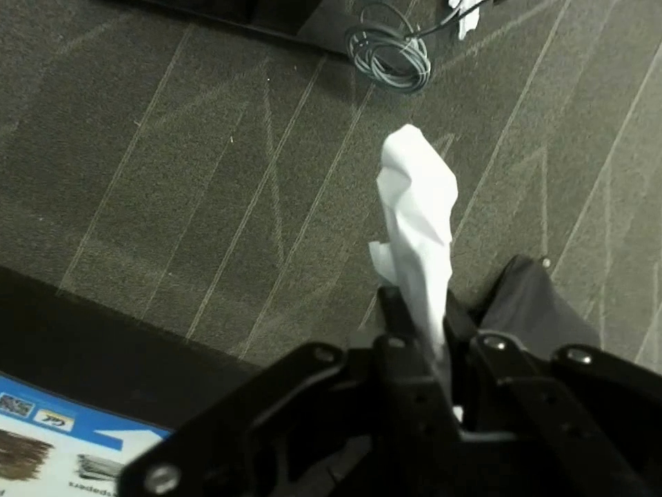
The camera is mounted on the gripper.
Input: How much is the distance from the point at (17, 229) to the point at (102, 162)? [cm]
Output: 17.4 centimetres
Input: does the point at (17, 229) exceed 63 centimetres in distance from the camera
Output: yep
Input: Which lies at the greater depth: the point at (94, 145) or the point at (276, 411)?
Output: the point at (94, 145)
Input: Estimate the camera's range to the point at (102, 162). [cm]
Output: 85.2 centimetres
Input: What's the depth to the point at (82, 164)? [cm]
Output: 84.3 centimetres
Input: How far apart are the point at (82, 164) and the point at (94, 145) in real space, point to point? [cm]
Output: 3.7 centimetres
